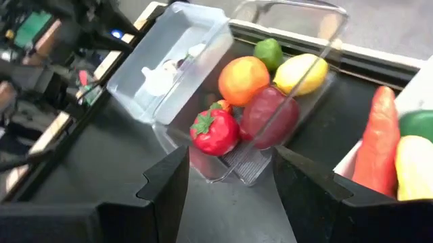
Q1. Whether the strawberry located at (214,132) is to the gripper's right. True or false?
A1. False.

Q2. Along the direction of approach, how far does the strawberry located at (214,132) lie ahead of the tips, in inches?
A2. 7in.

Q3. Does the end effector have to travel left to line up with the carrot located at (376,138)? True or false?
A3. False.

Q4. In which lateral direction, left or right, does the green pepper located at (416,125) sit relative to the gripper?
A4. Right.

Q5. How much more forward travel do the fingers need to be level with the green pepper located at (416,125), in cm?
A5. 7cm.

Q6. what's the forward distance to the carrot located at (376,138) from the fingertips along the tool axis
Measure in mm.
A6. 56mm.

